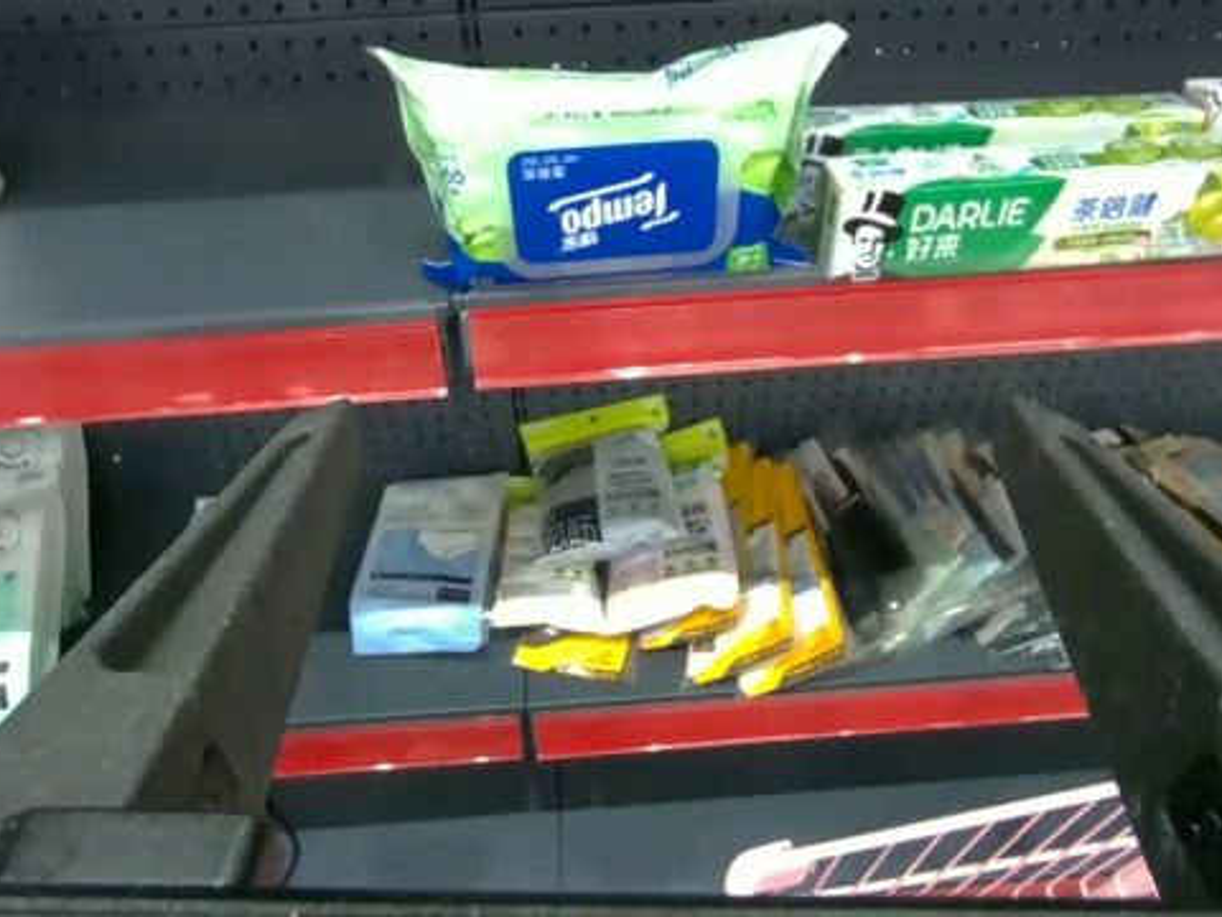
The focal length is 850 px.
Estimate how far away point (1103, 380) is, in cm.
91.8
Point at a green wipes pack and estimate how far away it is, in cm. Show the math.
Pixel: (602, 174)
Endpoints: (609, 74), (620, 270)
Apparent span = sqrt((620 - 609)^2 + (270 - 74)^2) = 196 px
True span: about 8.6 cm
Depth = focal length * true span / apparent span = 850 * 8.6 / 196 = 37.3 cm
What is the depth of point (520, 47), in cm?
62.0
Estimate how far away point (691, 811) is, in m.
1.110
